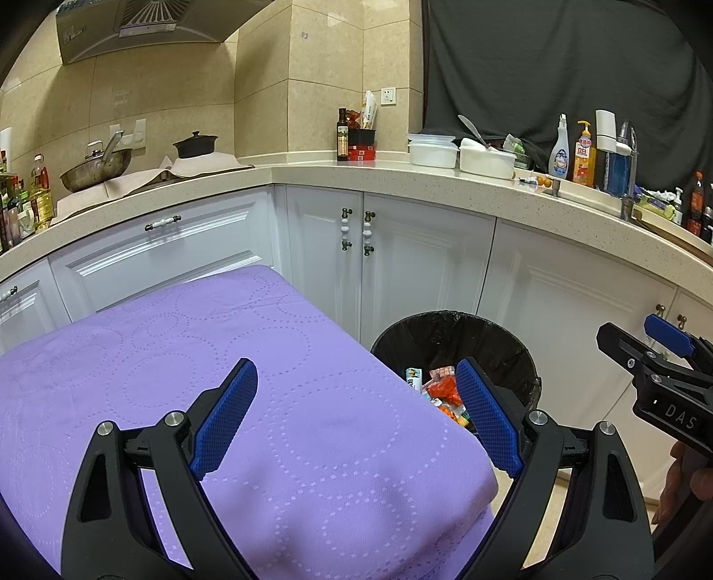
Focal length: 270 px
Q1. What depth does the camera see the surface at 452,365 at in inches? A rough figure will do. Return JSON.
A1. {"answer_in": 21}

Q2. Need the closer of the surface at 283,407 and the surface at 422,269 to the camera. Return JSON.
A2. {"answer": "surface at 283,407"}

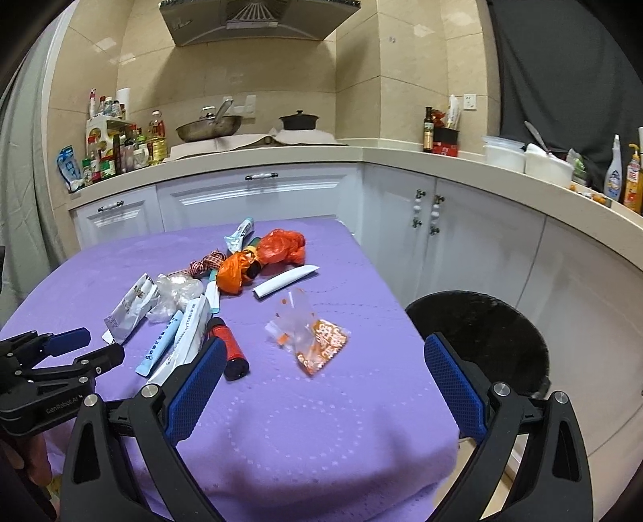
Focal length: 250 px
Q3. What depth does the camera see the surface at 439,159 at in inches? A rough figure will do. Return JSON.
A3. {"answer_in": 22}

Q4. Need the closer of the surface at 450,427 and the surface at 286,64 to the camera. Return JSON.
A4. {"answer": "surface at 450,427"}

